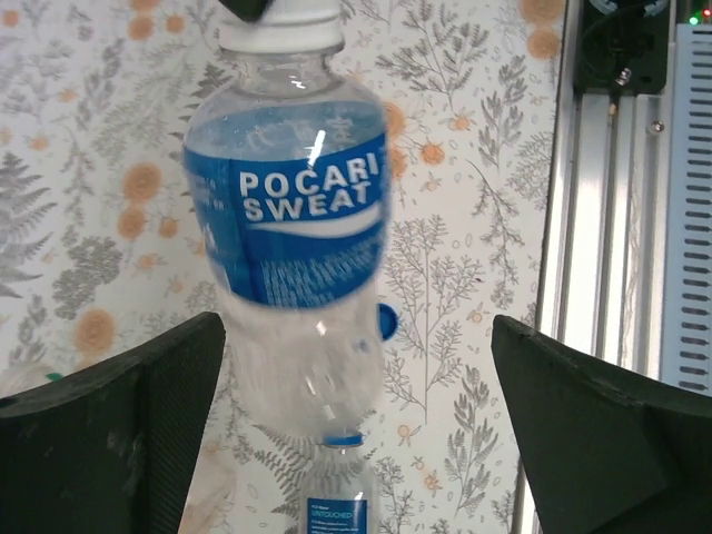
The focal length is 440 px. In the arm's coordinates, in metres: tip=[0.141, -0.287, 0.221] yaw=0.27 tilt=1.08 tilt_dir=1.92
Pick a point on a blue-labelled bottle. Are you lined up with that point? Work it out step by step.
Blue-labelled bottle: at (339, 486)
Where the gripper would land if lowered vertically: (397, 344)
Offset right in the picture ≈ -0.042 m
Offset up in the picture ≈ -0.104 m
Picture right, in the arm's axes = (cos(yaw), sin(yaw)) = (cos(0.27), sin(0.27)) = (0.964, 0.267)
Picture up, in the arm's axes = (-sin(yaw), cos(yaw)) = (-0.267, 0.964)
Move = offset right × picture right + offset up × picture up = -0.042 × (0.964, 0.267) + (-0.104) × (-0.267, 0.964) = (-0.013, -0.111) m
Goal = tip + move = (0.141, -0.287) + (-0.013, -0.111) = (0.128, -0.398) m
Length of the move = √((-0.013)² + (-0.111)²) = 0.112 m
Lined up (within 0.02 m)? 0.112 ≥ 0.02, so no
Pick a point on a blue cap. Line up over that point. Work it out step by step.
Blue cap: at (386, 314)
Where the gripper would land if lowered vertically: (397, 344)
Offset right in the picture ≈ -0.008 m
Offset up in the picture ≈ 0.024 m
Picture right, in the arm's axes = (cos(yaw), sin(yaw)) = (cos(0.27), sin(0.27)) = (0.964, 0.267)
Picture up, in the arm's axes = (-sin(yaw), cos(yaw)) = (-0.267, 0.964)
Move = offset right × picture right + offset up × picture up = -0.008 × (0.964, 0.267) + 0.024 × (-0.267, 0.964) = (-0.014, 0.021) m
Goal = tip + move = (0.141, -0.287) + (-0.014, 0.021) = (0.127, -0.266) m
Length of the move = √((-0.014)² + 0.021²) = 0.025 m
Lined up already (within 0.02 m)? 0.025 ≥ 0.02, so no
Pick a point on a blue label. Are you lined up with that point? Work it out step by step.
Blue label: at (329, 516)
Where the gripper would land if lowered vertically: (397, 344)
Offset right in the picture ≈ -0.042 m
Offset up in the picture ≈ -0.115 m
Picture right, in the arm's axes = (cos(yaw), sin(yaw)) = (cos(0.27), sin(0.27)) = (0.964, 0.267)
Picture up, in the arm's axes = (-sin(yaw), cos(yaw)) = (-0.267, 0.964)
Move = offset right × picture right + offset up × picture up = -0.042 × (0.964, 0.267) + (-0.115) × (-0.267, 0.964) = (-0.010, -0.122) m
Goal = tip + move = (0.141, -0.287) + (-0.010, -0.122) = (0.131, -0.409) m
Length of the move = √((-0.010)² + (-0.122)²) = 0.122 m
Lined up (within 0.02 m)? 0.122 ≥ 0.02, so no
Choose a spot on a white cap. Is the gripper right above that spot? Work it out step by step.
White cap: at (295, 27)
Where the gripper would land if lowered vertically: (397, 344)
Offset right in the picture ≈ -0.032 m
Offset up in the picture ≈ 0.136 m
Picture right, in the arm's axes = (cos(yaw), sin(yaw)) = (cos(0.27), sin(0.27)) = (0.964, 0.267)
Picture up, in the arm's axes = (-sin(yaw), cos(yaw)) = (-0.267, 0.964)
Move = offset right × picture right + offset up × picture up = -0.032 × (0.964, 0.267) + 0.136 × (-0.267, 0.964) = (-0.067, 0.123) m
Goal = tip + move = (0.141, -0.287) + (-0.067, 0.123) = (0.074, -0.164) m
Length of the move = √((-0.067)² + 0.123²) = 0.140 m
Lined up (within 0.02 m)? 0.140 ≥ 0.02, so no
